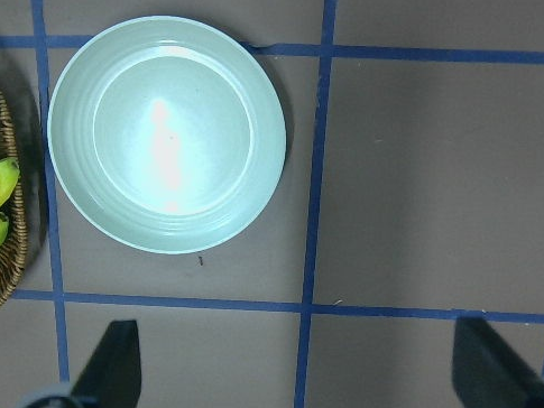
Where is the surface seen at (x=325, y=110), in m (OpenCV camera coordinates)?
(0.046, -0.080, 0.448)

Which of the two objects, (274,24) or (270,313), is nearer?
(274,24)

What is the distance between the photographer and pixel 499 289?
1.629ft

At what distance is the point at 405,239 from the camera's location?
48.2 cm

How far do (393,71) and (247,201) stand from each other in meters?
0.16

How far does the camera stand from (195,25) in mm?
405

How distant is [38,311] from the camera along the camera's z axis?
20.00 inches

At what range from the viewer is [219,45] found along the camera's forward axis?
0.41 meters

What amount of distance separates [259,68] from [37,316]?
324 millimetres

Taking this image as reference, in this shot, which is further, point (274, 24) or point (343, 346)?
point (343, 346)

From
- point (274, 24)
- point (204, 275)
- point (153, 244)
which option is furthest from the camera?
point (204, 275)

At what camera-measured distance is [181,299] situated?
0.50m

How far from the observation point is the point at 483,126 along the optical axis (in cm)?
45.0

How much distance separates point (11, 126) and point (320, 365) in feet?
1.18

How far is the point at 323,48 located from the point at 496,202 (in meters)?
0.20

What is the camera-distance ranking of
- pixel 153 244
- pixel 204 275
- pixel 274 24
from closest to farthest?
pixel 274 24 < pixel 153 244 < pixel 204 275

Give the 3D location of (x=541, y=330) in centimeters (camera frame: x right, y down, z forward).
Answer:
(25.7, 12.1, 50.9)

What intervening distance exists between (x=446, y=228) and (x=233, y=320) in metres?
0.22

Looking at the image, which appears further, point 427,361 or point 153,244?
point 427,361

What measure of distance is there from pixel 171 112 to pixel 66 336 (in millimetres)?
252

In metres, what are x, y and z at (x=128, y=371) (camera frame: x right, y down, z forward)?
(-0.036, 0.042, 0.131)

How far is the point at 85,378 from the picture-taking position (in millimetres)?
112

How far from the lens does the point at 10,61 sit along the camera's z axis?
438mm
